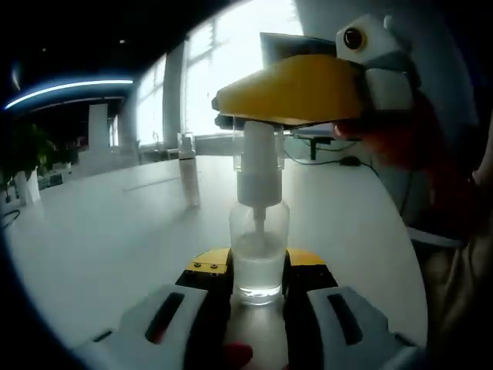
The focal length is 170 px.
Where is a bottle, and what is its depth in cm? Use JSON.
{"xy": [259, 217], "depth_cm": 8.1}
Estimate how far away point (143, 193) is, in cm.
34.8
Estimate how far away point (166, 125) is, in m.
2.416
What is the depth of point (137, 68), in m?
2.342
